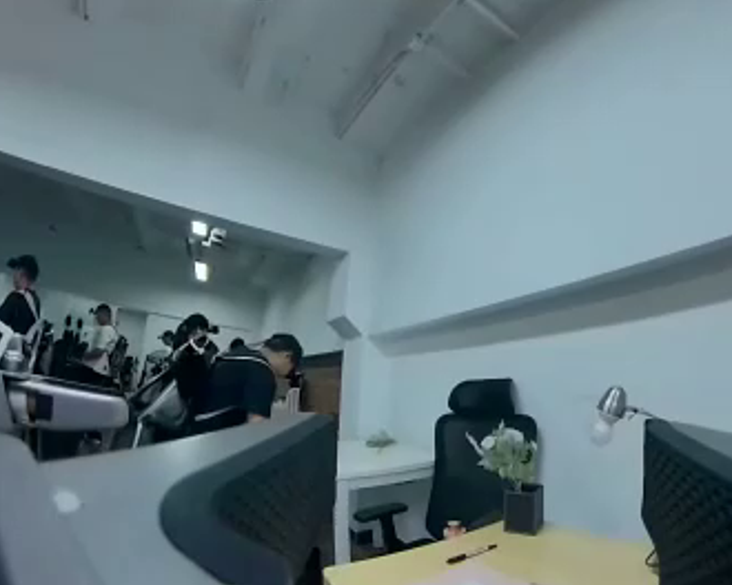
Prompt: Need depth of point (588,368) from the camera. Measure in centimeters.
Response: Roughly 102.6 cm.

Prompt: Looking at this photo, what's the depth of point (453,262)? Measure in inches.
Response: Looks like 65.6 in.

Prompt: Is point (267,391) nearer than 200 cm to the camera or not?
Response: Yes.

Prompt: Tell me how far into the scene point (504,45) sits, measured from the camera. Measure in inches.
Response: Approximately 62.3 in.

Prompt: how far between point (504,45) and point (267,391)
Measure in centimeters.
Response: About 222.5 cm, straight-line.

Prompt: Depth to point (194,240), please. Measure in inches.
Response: 184.9 in from the camera.

